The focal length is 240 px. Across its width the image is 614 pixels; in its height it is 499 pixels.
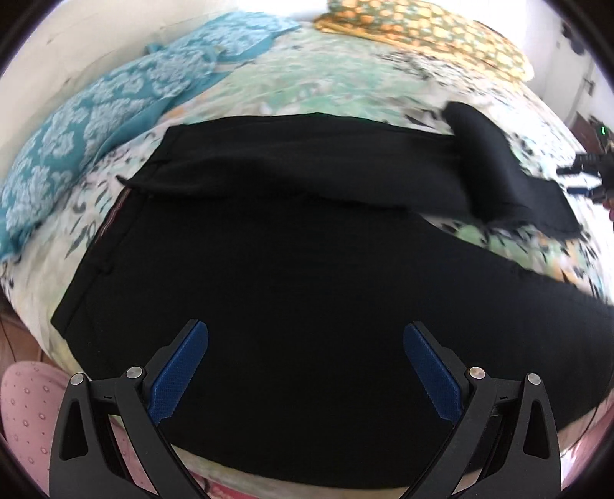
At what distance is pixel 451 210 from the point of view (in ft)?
0.644

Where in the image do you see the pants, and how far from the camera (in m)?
(291,276), 0.167 m

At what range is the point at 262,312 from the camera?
156mm

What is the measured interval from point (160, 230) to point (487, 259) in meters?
0.304

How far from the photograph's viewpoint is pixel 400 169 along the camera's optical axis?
8.72 inches

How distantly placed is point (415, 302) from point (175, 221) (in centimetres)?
21.8

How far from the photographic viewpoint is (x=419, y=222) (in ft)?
0.609

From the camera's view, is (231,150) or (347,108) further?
(347,108)

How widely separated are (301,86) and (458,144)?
30.6 cm

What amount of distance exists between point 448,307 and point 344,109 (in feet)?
1.079

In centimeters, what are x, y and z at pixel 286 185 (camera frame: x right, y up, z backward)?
(-1.5, 6.0, -20.0)

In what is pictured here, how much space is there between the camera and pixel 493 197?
0.174 m

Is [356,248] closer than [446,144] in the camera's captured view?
Yes

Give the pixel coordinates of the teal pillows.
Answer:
(96,114)

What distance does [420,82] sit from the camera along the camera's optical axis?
0.406 meters

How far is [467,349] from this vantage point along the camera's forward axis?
13.1 centimetres

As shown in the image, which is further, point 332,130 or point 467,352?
point 332,130

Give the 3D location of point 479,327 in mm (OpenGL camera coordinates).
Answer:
(133, -56, -136)

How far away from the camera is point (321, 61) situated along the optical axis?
18.32 inches
